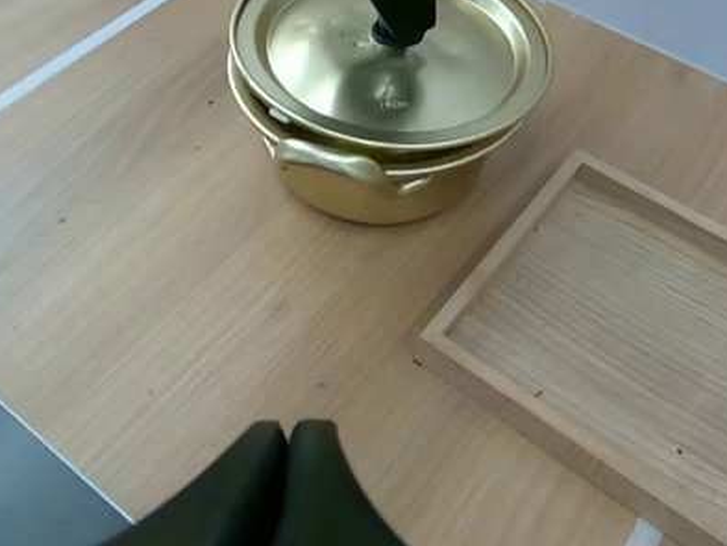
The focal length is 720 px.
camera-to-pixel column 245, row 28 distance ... 373 mm
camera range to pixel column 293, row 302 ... 381 mm
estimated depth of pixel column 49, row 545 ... 995 mm
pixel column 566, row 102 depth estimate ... 472 mm
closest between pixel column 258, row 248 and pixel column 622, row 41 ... Pixel column 258, row 248
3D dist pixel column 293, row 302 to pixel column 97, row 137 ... 173 mm
